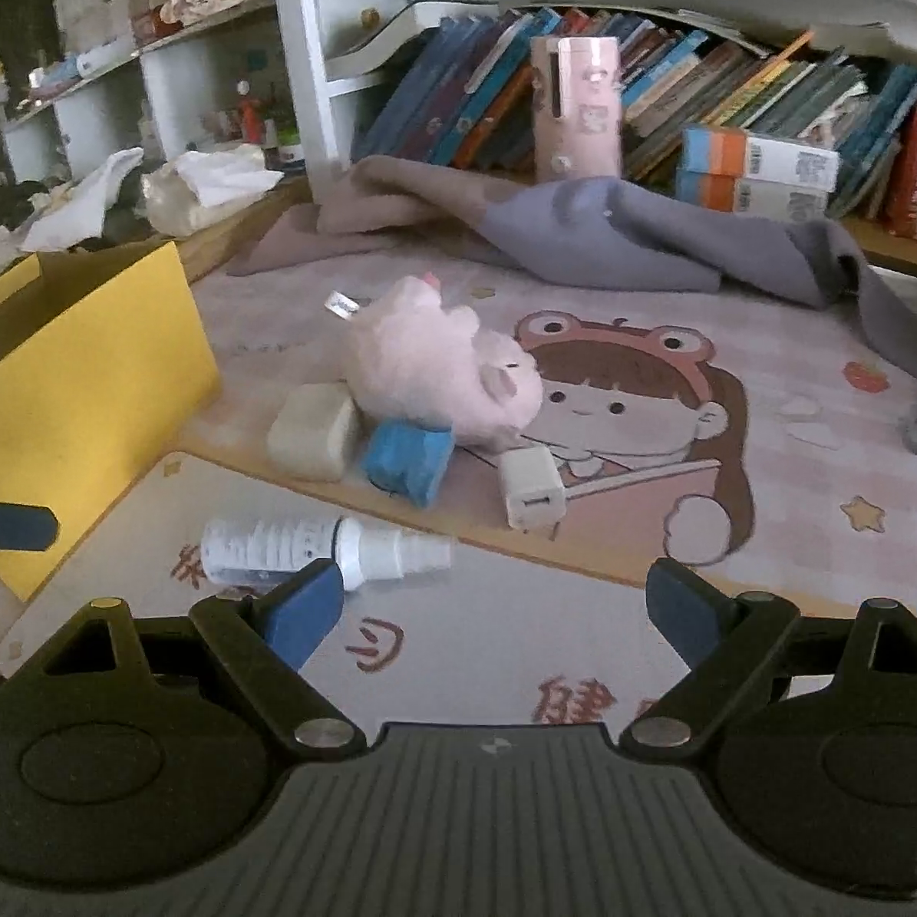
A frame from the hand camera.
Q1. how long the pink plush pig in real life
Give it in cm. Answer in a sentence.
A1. The longest visible dimension of the pink plush pig is 10.9 cm.

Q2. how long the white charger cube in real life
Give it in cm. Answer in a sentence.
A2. The longest visible dimension of the white charger cube is 3.9 cm.

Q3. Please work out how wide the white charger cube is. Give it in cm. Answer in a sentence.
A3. The true width of the white charger cube is 2.8 cm.

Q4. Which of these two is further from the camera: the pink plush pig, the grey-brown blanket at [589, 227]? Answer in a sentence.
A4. Between the pink plush pig and the grey-brown blanket, the more distant from the lens is the grey-brown blanket.

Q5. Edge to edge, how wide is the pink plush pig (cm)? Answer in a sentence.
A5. The physical width of the pink plush pig comes out to 6.9 cm.

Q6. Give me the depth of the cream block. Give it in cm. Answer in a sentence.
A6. The z-distance from the camera to the cream block is 29.8 cm.

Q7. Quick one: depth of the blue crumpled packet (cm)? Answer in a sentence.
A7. The distance from the camera to the blue crumpled packet is 28.3 cm.

